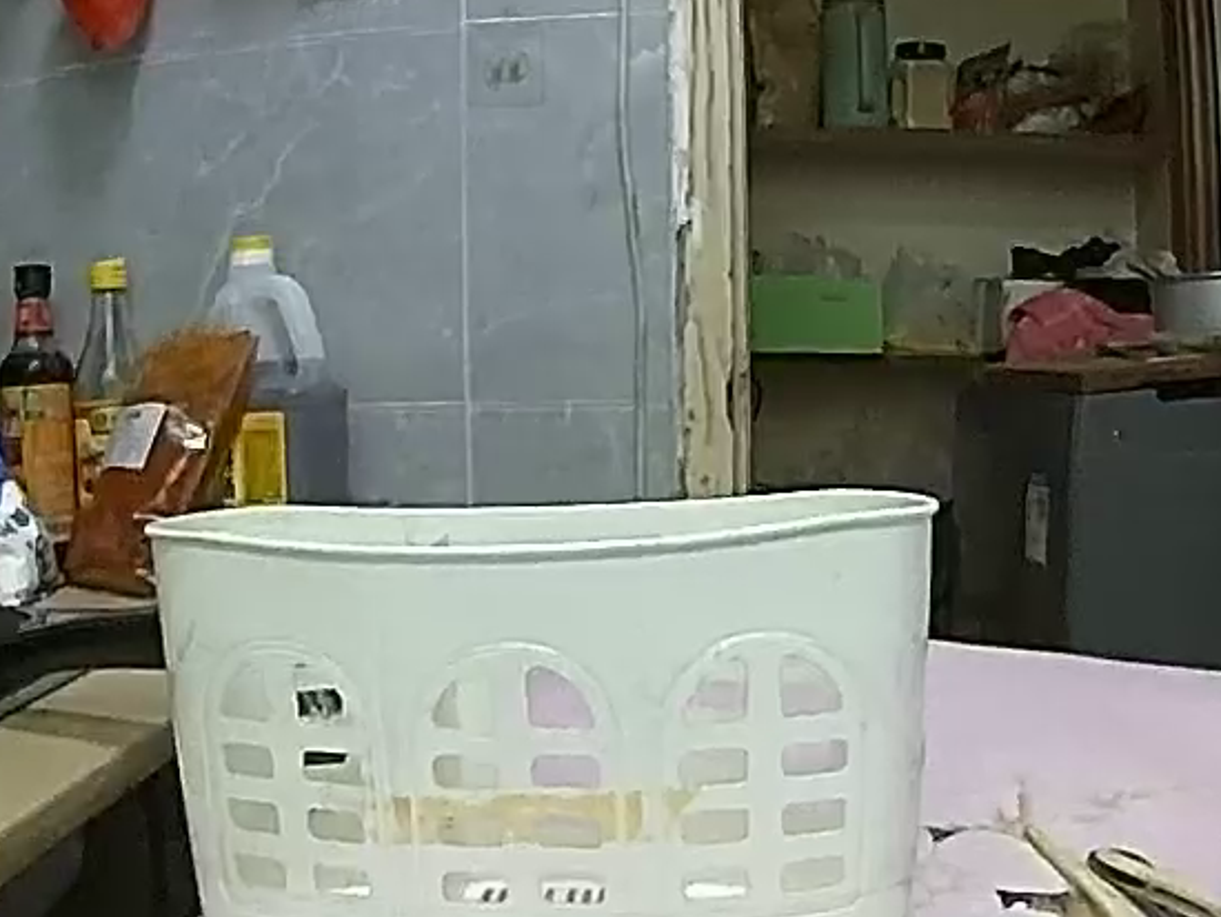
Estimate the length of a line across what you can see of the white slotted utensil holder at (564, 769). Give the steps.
True span ≈ 17.8 cm
Edge pixels: (187, 800), (926, 778)
Apparent span = √((926 - 187)² + (800 - 778)²) = 739 px
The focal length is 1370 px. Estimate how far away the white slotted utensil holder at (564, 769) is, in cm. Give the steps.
Depth = focal length × true span / apparent span = 1370 × 17.8 / 739 = 33.0 cm
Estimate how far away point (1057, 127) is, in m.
2.140
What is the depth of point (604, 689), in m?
0.298
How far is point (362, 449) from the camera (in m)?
1.048
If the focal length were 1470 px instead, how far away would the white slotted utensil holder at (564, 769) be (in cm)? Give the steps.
Depth = focal length × true span / apparent span = 1470 × 17.8 / 739 = 35.4 cm
